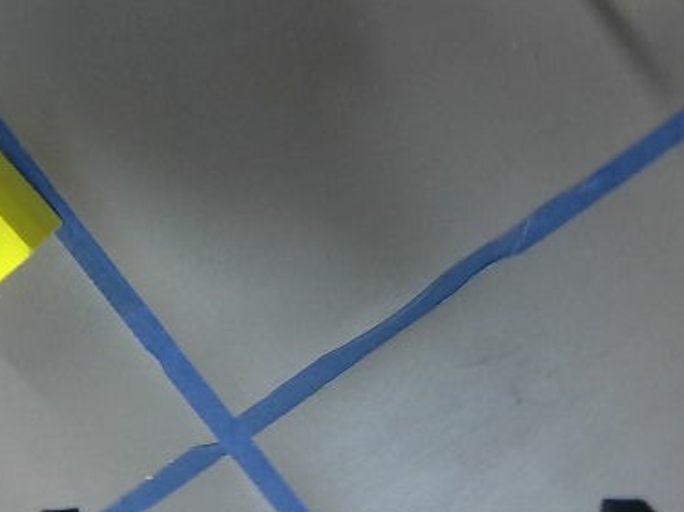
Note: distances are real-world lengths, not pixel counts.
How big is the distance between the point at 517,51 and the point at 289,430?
0.163 m

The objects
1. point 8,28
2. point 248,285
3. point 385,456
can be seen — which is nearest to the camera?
point 8,28

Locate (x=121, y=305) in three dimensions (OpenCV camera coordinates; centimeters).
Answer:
(-8.0, 1.8, 30.4)

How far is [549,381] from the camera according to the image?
0.335 m

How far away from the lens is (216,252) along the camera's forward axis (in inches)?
12.01

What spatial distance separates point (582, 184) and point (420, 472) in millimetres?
126

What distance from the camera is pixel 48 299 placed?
29.9 cm

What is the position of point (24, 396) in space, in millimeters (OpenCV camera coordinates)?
(-117, 52, 305)

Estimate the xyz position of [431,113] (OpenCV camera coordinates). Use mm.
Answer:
(32, -51, 307)

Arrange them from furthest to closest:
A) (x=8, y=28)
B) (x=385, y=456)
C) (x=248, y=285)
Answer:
(x=385, y=456), (x=248, y=285), (x=8, y=28)

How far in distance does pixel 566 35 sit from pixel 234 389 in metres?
0.177

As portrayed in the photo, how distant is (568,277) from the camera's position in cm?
32.8

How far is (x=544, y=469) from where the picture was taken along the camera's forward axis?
1.122ft

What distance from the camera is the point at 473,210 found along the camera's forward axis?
12.47 inches

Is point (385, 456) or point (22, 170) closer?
point (22, 170)

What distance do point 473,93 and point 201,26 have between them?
10.0 cm

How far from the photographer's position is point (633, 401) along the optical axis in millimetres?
342

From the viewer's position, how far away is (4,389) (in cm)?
30.4

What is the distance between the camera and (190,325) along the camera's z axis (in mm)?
309

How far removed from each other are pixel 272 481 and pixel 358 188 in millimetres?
117

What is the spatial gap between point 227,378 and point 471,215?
0.109m

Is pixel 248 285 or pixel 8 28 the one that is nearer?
pixel 8 28
